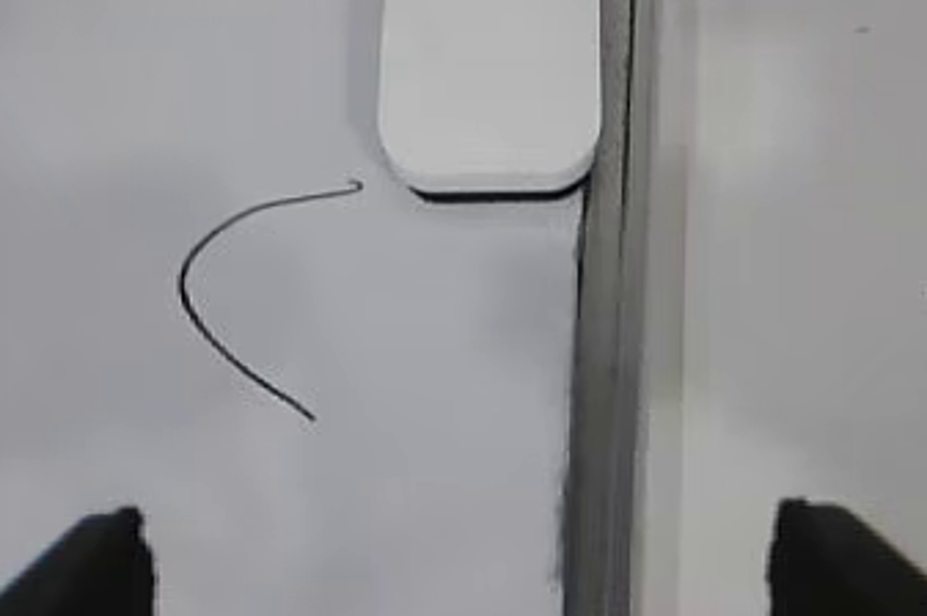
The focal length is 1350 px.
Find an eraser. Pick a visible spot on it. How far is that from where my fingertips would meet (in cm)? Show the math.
Where the fingertips would meet: pixel (452, 595), depth ≈ 12.1 cm
Eraser: pixel (488, 4), depth ≈ 39.0 cm
Forward = object depth − fingertip depth = 39.0 − 12.1 = 26.9 cm
Right of the fingertips ≈ 0.8 cm
Down from the fingertips ≈ -11.5 cm
Total distance = √(forward² + right² + down²) = √(26.9² + 0.8² + (-11.5)²) = 29.3 cm
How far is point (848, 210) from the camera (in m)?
0.39
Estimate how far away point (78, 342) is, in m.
0.38
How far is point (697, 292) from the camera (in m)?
0.38
